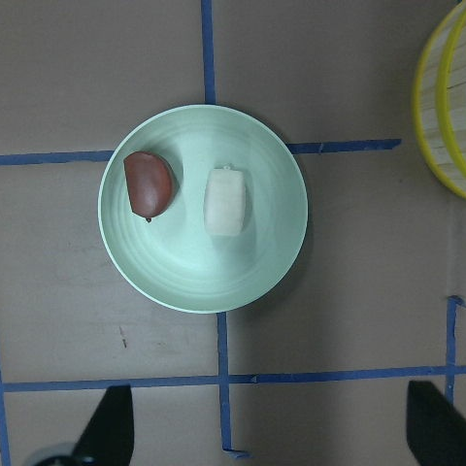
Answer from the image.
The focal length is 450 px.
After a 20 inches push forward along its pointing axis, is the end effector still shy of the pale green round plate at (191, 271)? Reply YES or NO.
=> NO
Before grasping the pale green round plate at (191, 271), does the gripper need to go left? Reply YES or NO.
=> YES
